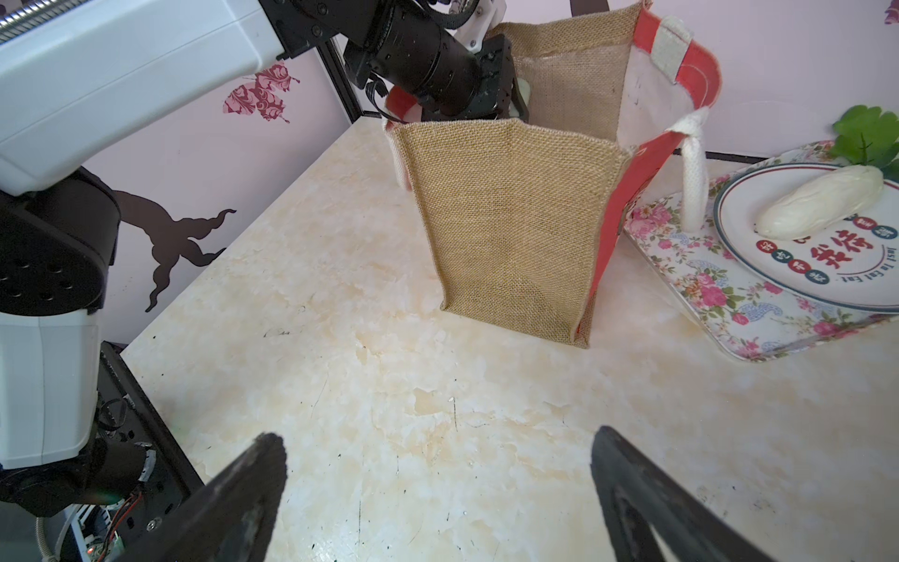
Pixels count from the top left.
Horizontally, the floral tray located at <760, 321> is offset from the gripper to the right.
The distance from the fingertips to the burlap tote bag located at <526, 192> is twenty-one centimetres.
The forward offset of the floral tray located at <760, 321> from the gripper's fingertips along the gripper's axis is twenty-two centimetres.
